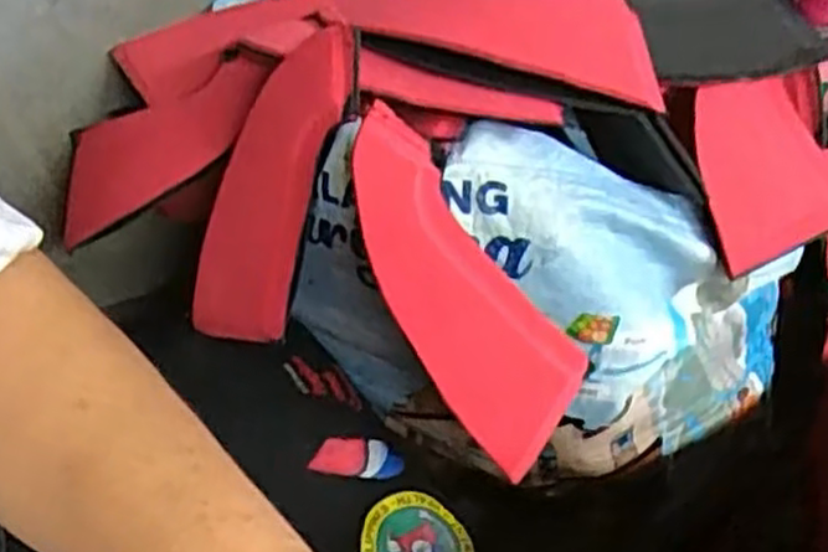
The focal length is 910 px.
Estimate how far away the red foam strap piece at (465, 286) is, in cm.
45.5
